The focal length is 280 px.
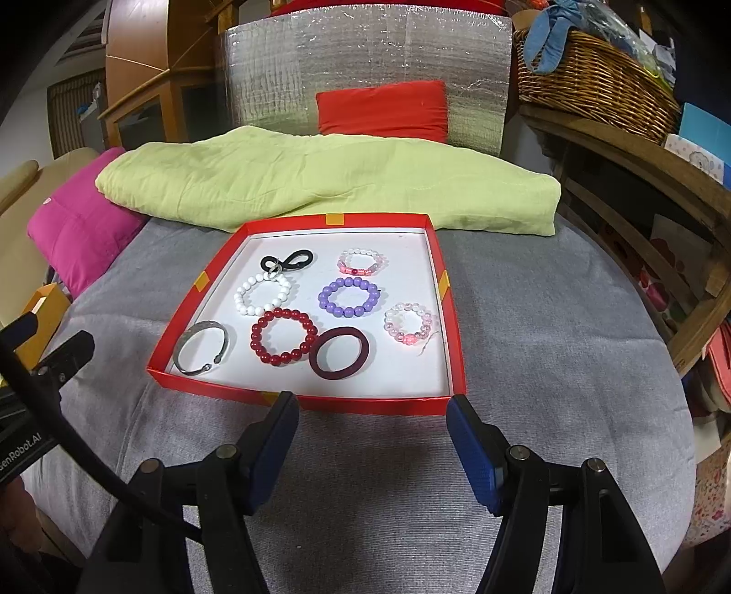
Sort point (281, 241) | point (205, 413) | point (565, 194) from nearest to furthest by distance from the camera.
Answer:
point (205, 413) → point (281, 241) → point (565, 194)

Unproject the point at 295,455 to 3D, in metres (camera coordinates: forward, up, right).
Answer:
(0.176, -0.094, -0.052)

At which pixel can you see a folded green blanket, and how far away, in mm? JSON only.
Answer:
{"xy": [320, 177], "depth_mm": 387}

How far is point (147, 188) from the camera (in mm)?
346

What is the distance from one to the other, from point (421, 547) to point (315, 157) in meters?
0.51

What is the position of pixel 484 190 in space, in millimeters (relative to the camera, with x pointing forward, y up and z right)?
(358, 193, 170)

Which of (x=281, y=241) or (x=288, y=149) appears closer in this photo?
(x=281, y=241)

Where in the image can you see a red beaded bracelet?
[283,336]

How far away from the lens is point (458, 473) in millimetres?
165

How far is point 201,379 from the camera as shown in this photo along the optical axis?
21.4 cm

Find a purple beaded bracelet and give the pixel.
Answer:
(349, 297)

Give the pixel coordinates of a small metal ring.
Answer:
[287,262]

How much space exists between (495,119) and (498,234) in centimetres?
62.1

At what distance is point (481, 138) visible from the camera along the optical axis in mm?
733

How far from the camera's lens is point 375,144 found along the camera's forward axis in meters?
0.43

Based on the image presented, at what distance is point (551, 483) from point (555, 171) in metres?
1.12

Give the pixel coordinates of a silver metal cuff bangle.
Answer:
(201, 349)

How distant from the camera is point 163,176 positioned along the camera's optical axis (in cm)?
35.0

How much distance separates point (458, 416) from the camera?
10.0cm

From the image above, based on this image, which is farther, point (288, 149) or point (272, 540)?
point (288, 149)

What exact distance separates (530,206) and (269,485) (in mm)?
452

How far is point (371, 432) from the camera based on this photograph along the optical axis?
189 millimetres

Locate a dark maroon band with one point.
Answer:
(338, 353)
